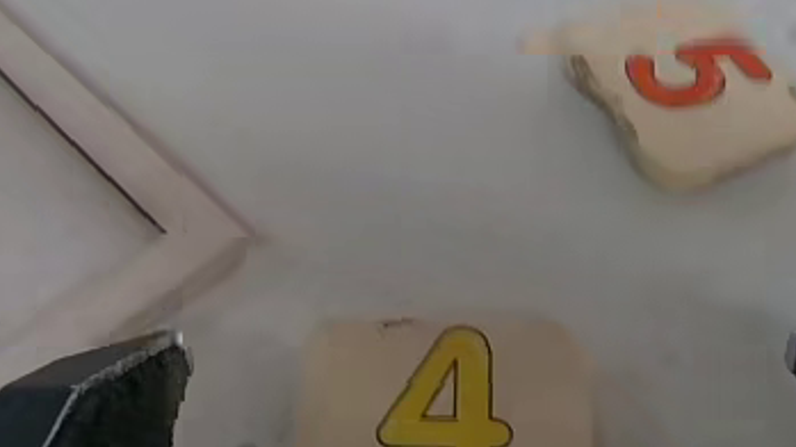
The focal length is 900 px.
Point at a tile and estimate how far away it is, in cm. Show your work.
Position in the image: (450, 423)
Opposite edges: (297, 427), (591, 427)
Size in the image = 591 − 297 = 294 px
Physical size ≈ 3.6 cm
Depth = focal length × physical size ÷ size in the image = 900 × 3.6 ÷ 294 = 11.0 cm
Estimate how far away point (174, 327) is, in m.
0.12
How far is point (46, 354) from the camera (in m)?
0.12
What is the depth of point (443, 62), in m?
0.15
